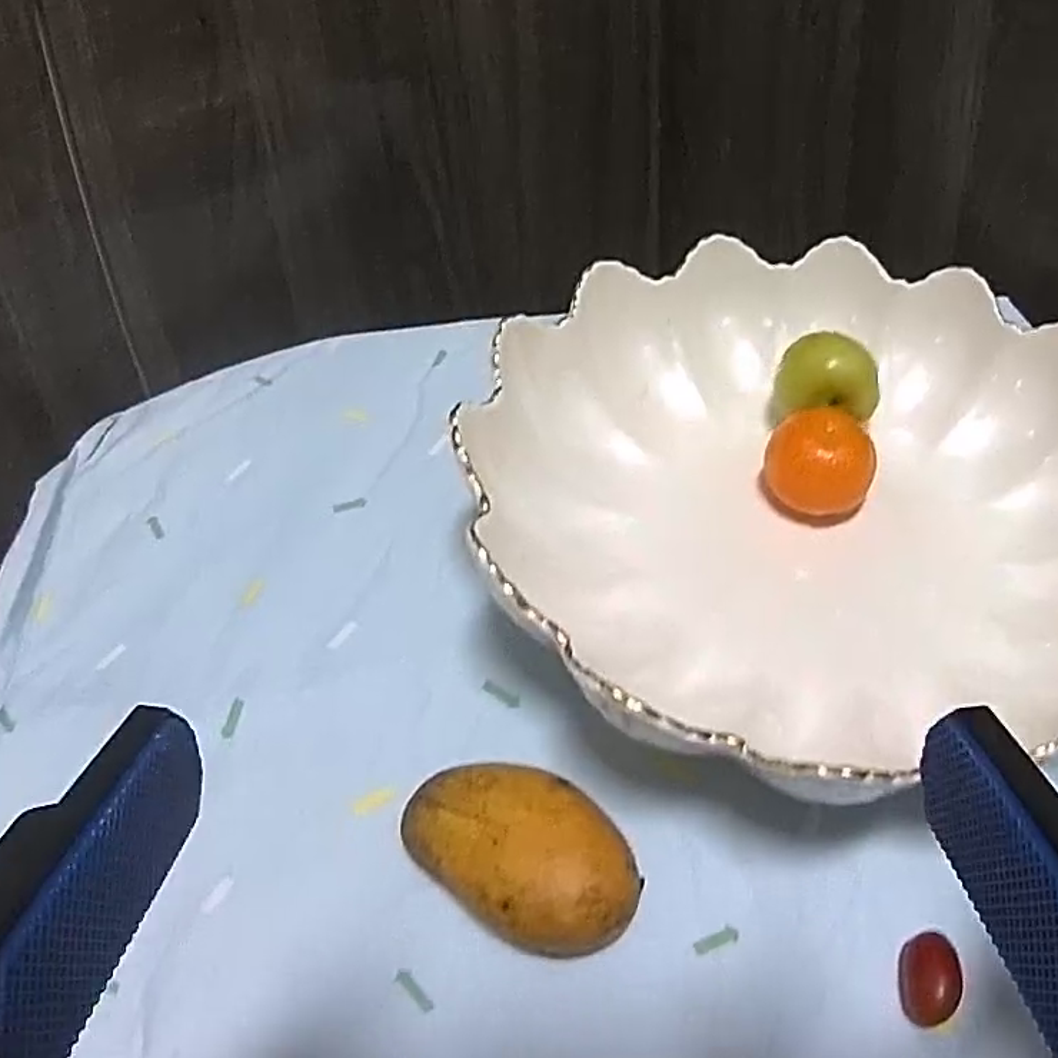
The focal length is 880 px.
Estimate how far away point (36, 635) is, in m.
0.310
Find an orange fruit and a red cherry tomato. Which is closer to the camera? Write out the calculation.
Orange fruit: at (821, 462), depth ≈ 33.2 cm
Red cherry tomato: at (931, 978), depth ≈ 20.0 cm
Depths: 20.0 < 33.2
Answer: red cherry tomato
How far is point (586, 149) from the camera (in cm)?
64.1
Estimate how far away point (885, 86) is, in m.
0.503
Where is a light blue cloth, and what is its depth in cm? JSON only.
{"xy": [249, 552], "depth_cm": 35.2}
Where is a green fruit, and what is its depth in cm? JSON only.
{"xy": [828, 372], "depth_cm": 36.0}
